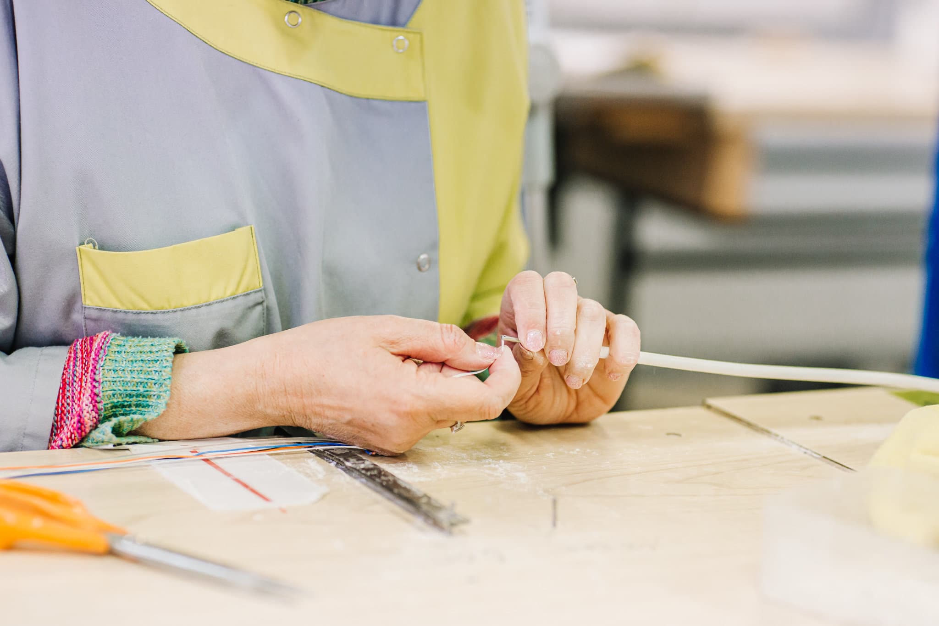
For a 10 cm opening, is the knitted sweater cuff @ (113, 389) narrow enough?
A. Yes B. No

A. Yes

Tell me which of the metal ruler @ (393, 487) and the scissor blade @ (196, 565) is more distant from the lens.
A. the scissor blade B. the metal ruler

B. the metal ruler

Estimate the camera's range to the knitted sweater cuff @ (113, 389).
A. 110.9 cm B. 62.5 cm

B. 62.5 cm

